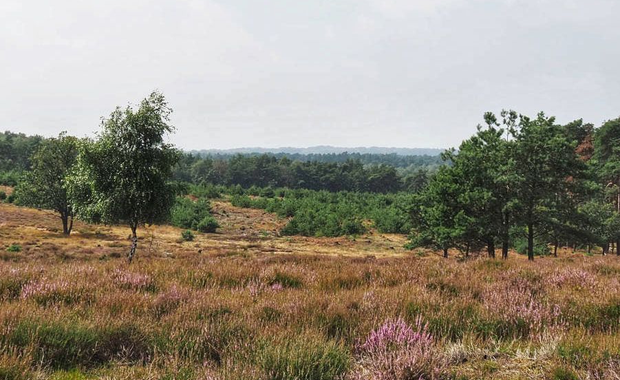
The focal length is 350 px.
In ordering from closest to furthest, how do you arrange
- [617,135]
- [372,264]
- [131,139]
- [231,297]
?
[231,297], [372,264], [131,139], [617,135]

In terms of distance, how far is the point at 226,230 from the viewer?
179 feet

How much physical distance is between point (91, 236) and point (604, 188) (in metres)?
69.3

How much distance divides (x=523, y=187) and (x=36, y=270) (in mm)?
25089

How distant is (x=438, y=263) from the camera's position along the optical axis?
9.53 metres

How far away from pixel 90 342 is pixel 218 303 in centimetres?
152

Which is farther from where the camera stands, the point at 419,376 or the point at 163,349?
the point at 163,349

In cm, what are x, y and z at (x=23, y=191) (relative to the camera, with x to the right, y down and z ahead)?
(-3231, 12, 3926)

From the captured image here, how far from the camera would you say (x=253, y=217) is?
66.2 metres

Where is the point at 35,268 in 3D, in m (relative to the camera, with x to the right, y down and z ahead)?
(-5.53, 1.57, 7.03)

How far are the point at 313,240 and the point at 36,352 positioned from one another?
4947 cm

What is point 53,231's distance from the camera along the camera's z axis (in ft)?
132

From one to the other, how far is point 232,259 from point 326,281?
4.37 m

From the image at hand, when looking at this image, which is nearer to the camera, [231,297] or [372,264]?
[231,297]

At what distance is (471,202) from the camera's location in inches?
946

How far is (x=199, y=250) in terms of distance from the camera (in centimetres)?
3347

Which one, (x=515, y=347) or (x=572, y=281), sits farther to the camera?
(x=572, y=281)

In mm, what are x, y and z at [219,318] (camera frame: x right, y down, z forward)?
(-1084, 1530, 4172)

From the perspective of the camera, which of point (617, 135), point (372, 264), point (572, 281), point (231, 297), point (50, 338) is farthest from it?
point (617, 135)

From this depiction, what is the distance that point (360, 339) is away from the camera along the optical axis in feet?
12.7

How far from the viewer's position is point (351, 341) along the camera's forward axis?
3933mm

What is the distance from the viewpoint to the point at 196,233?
51.8 m

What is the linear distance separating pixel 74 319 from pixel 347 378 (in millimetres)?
3129
